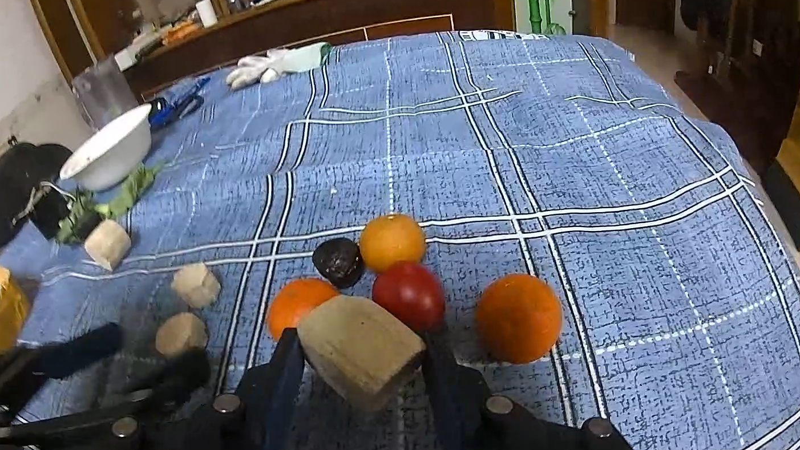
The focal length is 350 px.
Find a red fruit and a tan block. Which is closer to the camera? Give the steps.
Red fruit: pixel (409, 295), depth ≈ 12.7 cm
Tan block: pixel (361, 350), depth ≈ 9.5 cm
Depths: 9.5 < 12.7
Closer to the camera: tan block
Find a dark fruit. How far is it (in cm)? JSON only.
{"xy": [336, 262], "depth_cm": 15.6}
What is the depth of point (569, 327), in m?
0.123
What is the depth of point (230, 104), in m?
0.366
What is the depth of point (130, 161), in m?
0.316
